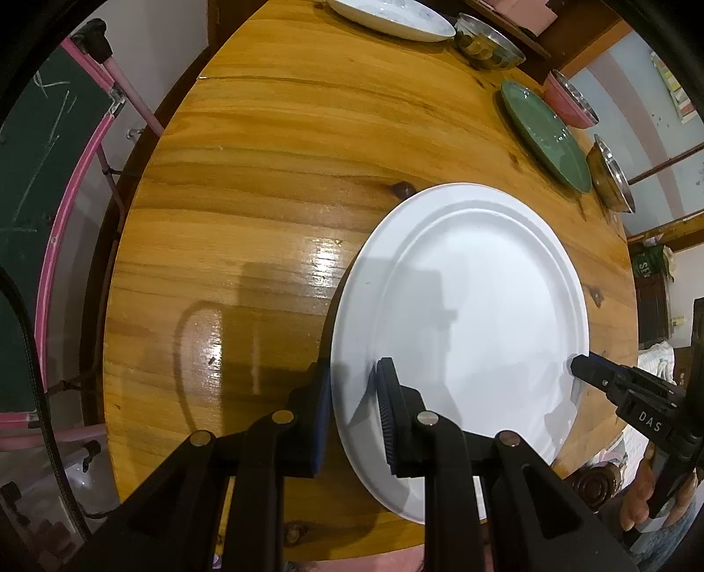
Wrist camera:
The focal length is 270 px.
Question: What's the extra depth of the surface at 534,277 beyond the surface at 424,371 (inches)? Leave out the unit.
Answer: 1.3

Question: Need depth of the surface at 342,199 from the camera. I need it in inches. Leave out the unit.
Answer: 5.8

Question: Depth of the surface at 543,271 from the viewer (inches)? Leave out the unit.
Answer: 7.0

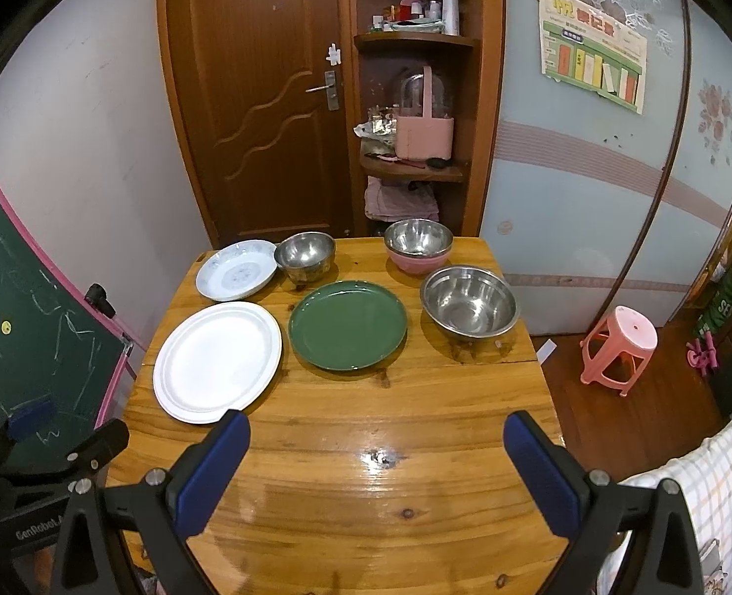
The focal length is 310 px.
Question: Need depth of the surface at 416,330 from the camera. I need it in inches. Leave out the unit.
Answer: 17.9

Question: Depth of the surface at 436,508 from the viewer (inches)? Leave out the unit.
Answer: 10.5

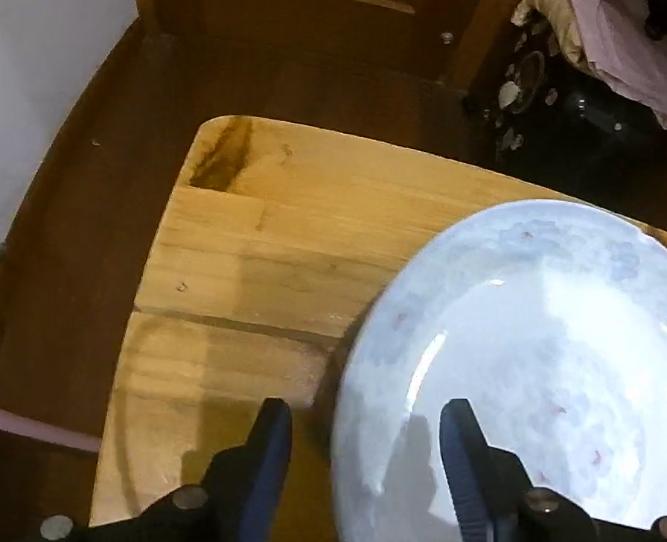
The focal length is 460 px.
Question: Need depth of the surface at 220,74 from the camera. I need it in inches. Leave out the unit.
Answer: 42.1

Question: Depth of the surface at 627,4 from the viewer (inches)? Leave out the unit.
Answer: 25.5

